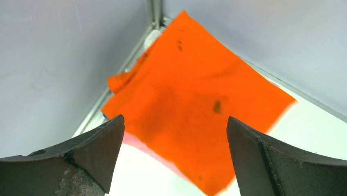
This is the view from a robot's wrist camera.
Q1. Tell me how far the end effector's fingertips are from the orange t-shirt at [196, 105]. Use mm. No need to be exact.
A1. 140

